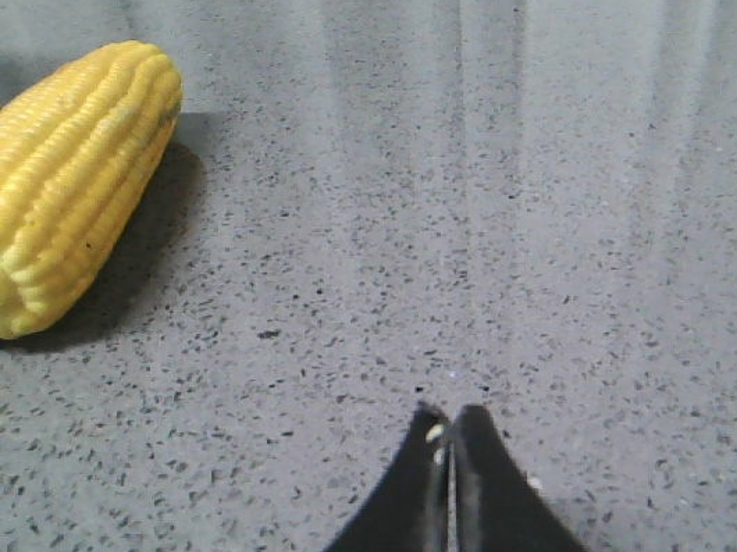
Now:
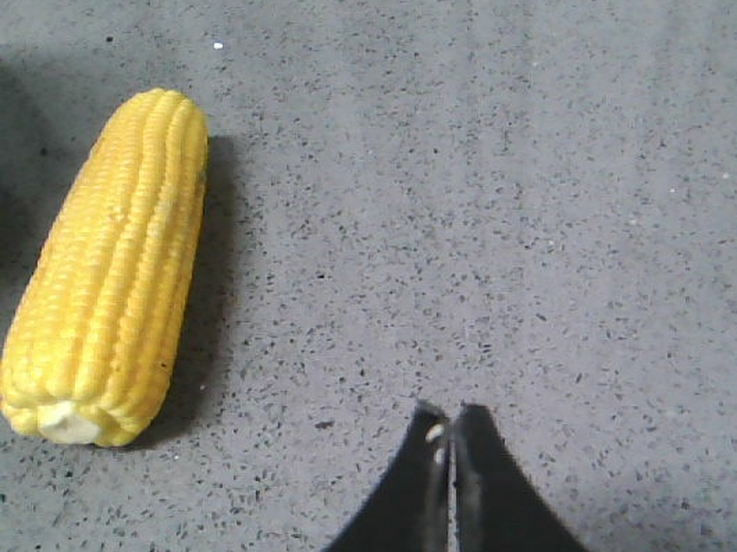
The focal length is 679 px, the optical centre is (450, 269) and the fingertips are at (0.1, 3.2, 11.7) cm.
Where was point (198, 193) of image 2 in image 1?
[162, 125]
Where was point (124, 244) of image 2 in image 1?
[68, 124]
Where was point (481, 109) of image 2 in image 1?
[467, 100]
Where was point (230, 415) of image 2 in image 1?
[159, 324]
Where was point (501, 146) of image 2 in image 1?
[486, 125]
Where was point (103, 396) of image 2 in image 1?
[8, 249]
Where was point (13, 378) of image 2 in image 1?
out of view
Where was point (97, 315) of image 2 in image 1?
[21, 170]
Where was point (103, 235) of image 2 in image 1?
[47, 114]
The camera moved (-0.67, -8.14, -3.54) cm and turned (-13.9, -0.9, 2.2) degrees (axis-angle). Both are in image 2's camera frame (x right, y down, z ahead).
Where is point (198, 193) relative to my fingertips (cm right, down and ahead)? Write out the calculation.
Match in image 1: (162, 125)
Lens distortion: small
With the camera's turn undone = (162, 125) rotated by (13.9, 0.9, -2.2) degrees = (142, -46)
Shift in y = -46 − 193 = -239 px
Pixels from centre = -46 − 269 = -315 px
Depth = (focal length × move down − pixels from centre × move ahead) ÷ shift = (679 × (-8.14) − (-315) × (-3.54)) ÷ (-239) = (-5527.06 − 1115.1) ÷ (-239) = -6642.16 ÷ (-239) = 27.8 cm
Right of the camera = (x − centre x) × depth ÷ focal length = (198 − 450) × 27.8 ÷ 679 = -10.3 cm
Down from the camera = (y − centre y) × depth ÷ focal length = (193 − 269) × 27.8 ÷ 679 = -3.1 cm
From the fingertips = (right, down, depth) − fingertips = (-10.3, -3.1, 27.8) − (0.1, 3.2, 11.7) = (-10.4, -6.3, 16.1) cm
Is that point where the fingertips would close? no
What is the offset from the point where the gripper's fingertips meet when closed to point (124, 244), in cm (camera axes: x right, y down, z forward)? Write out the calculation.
Match in image 1: (68, 124)
Lens distortion: small
With the camera's turn undone = (68, 124) rotated by (13.9, 0.9, -2.2) degrees = (42, -43)
Shift in y = -43 − 244 = -287 px
Pixels from centre = -43 − 269 = -312 px
Depth = (focal length × move down − pixels from centre × move ahead) ÷ shift = (679 × (-8.14) − (-312) × (-3.54)) ÷ (-287) = (-5527.06 − 1104.48) ÷ (-287) = -6631.54 ÷ (-287) = 23.1 cm
Right of the camera = (x − centre x) × depth ÷ focal length = (124 − 450) × 23.1 ÷ 679 = -11.1 cm
Down from the camera = (y − centre y) × depth ÷ focal length = (244 − 269) × 23.1 ÷ 679 = -0.9 cm
From the fingertips = (right, down, depth) − fingertips = (-11.1, -0.9, 23.1) − (0.1, 3.2, 11.7) = (-11.2, -4.1, 11.4) cm
Is that point where the fingertips would close? no
